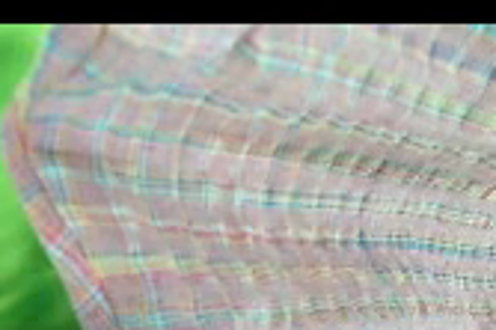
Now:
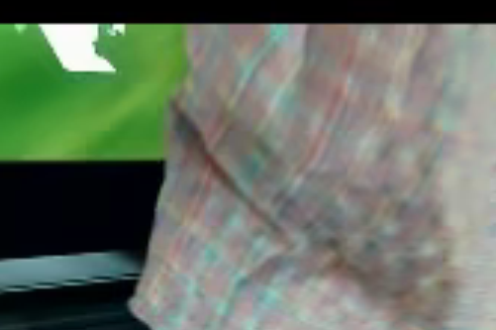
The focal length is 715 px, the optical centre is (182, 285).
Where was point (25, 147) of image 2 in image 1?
out of view
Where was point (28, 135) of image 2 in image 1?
out of view
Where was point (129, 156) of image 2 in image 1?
out of view
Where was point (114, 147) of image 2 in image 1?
out of view
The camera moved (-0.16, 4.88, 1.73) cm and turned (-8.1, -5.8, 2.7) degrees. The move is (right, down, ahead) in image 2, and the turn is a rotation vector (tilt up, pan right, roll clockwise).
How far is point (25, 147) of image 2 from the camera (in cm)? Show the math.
Same point in image 1: out of view, so can't triangulate
Depth: about 20.1 cm
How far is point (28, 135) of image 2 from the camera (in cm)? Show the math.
Same point in image 1: out of view, so can't triangulate
Depth: about 20.0 cm
